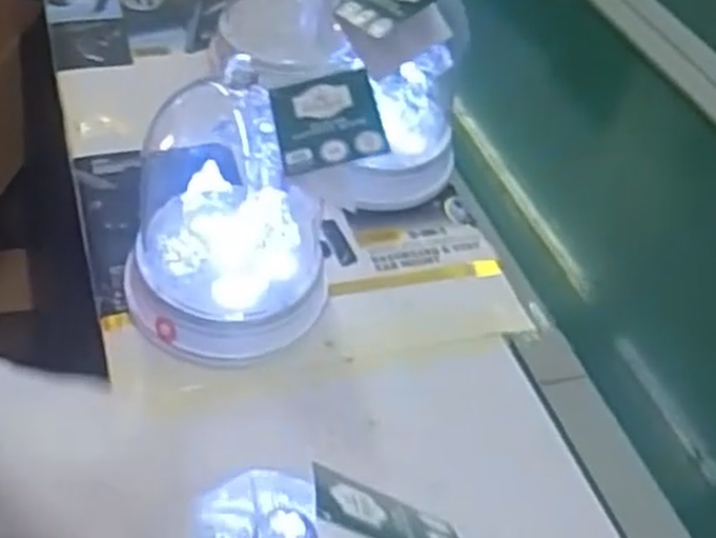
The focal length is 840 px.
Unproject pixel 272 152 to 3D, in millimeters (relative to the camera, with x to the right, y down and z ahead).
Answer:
(-62, -85, 591)

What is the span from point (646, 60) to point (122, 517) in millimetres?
1030

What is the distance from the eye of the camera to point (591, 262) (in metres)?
1.279

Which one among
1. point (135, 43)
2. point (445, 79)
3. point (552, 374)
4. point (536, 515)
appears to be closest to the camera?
point (536, 515)

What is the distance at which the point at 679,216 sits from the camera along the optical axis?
1.157 metres

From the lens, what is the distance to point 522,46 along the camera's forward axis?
49.12 inches

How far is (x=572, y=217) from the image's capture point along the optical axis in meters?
1.293

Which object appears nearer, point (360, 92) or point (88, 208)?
point (360, 92)

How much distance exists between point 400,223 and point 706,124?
0.521 m

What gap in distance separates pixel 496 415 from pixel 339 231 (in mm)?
201

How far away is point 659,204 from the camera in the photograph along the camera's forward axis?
3.862 feet

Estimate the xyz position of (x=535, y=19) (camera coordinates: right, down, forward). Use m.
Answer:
(0.249, -0.358, 1.210)

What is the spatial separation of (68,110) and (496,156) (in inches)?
27.24

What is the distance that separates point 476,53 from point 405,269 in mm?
684

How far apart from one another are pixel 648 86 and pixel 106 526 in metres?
1.062

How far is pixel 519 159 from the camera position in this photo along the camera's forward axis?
1305 millimetres

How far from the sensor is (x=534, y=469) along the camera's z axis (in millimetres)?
603

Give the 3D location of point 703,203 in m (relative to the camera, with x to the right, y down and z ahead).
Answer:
(0.428, -0.087, 1.113)

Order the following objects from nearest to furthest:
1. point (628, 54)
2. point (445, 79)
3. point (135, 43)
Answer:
point (135, 43) → point (628, 54) → point (445, 79)

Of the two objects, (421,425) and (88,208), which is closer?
(421,425)

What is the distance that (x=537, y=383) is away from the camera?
648 mm

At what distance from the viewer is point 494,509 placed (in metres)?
0.577

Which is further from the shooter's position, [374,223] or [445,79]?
[445,79]
